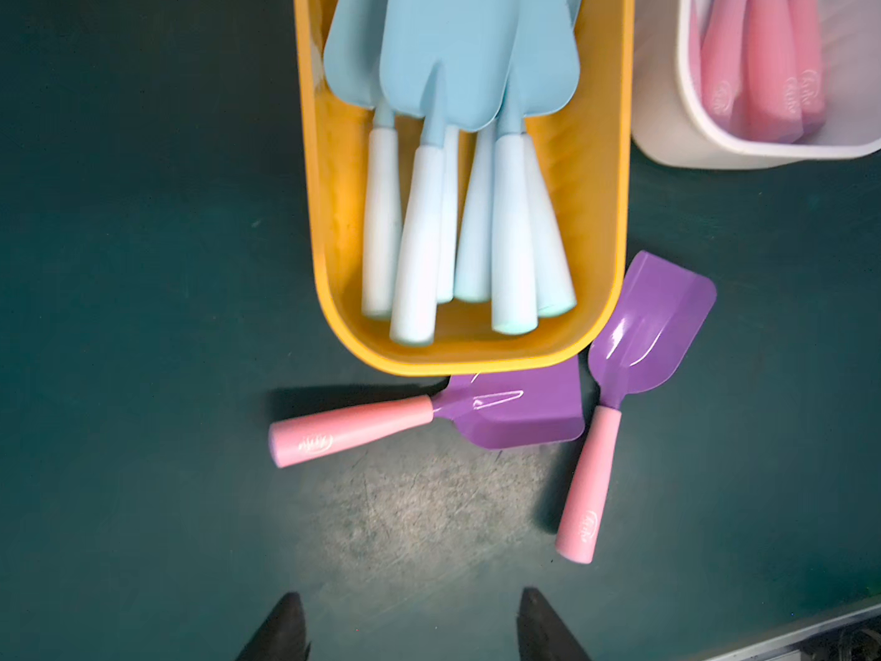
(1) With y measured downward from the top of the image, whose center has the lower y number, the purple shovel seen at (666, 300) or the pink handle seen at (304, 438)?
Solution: The purple shovel.
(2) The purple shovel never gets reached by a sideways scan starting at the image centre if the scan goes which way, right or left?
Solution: Left.
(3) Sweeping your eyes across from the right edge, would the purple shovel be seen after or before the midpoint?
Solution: Before.
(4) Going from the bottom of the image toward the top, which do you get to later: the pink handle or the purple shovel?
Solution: The purple shovel.
